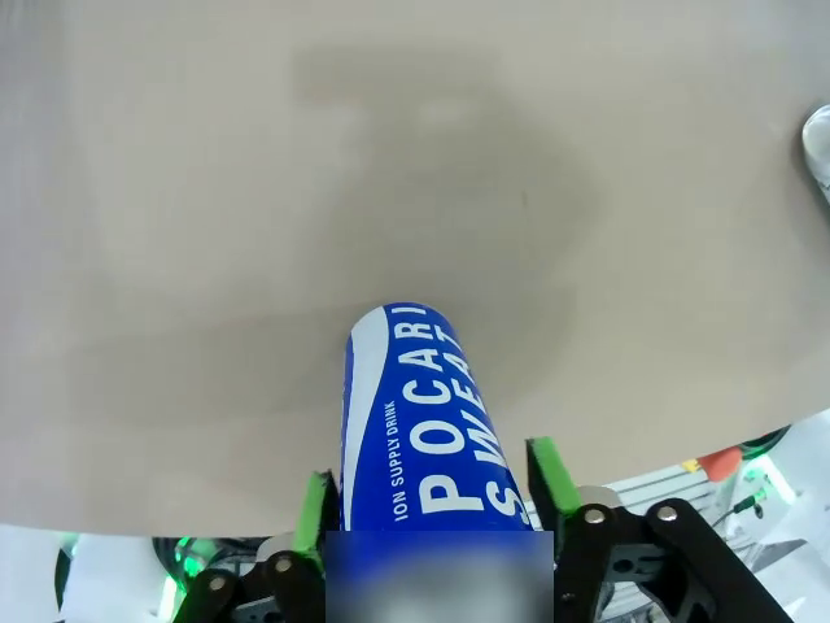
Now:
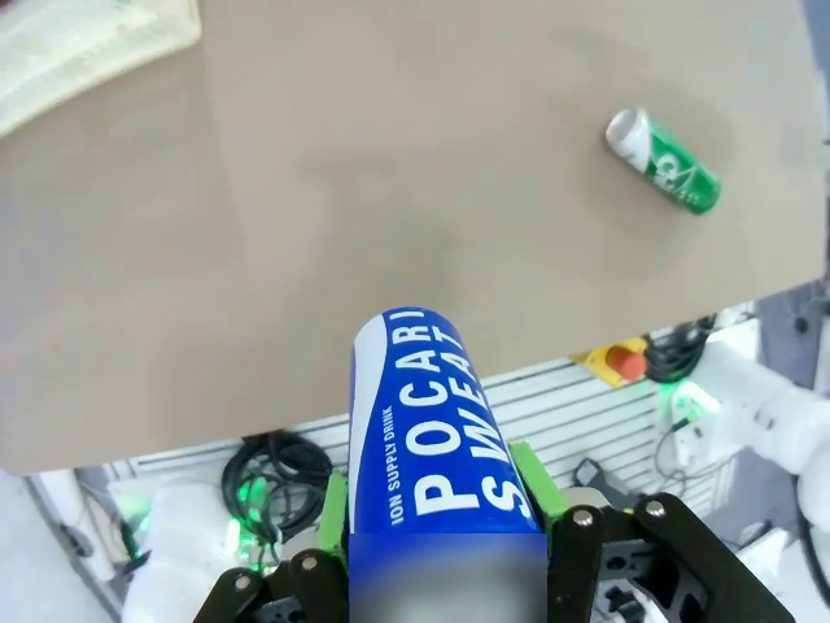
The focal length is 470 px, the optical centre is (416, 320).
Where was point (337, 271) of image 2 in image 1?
[287, 344]
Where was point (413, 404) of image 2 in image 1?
moved
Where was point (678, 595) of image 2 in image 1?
on the gripper
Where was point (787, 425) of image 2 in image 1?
out of view
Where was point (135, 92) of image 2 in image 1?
out of view
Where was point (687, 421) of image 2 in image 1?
[753, 501]
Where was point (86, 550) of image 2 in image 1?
hidden
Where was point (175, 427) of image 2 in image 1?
[69, 516]
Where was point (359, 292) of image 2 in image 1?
[328, 382]
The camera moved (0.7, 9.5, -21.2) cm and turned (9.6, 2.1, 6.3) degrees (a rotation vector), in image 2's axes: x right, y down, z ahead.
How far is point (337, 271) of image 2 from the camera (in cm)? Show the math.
Match in image 1: (287, 344)
Lens distortion: small
Without the rotation = (287, 344) rotated by (-9.6, -2.1, -6.3) degrees = (273, 441)
Disparity in y = 441 - 271 = 170 px
Pixels from centre = 441 - 320 = 121 px
Depth = (focal length · move down - pixels from centre · move ahead) / disparity = (470 · 9.5 - 121 · (-21.2)) / 170 = (4465 - (-2565.2)) / 170 = 7030.2 / 170 = 41.4 cm
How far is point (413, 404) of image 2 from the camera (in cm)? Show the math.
Match in image 1: it moved, so can't triangulate
Depth ≈ 13.3 cm
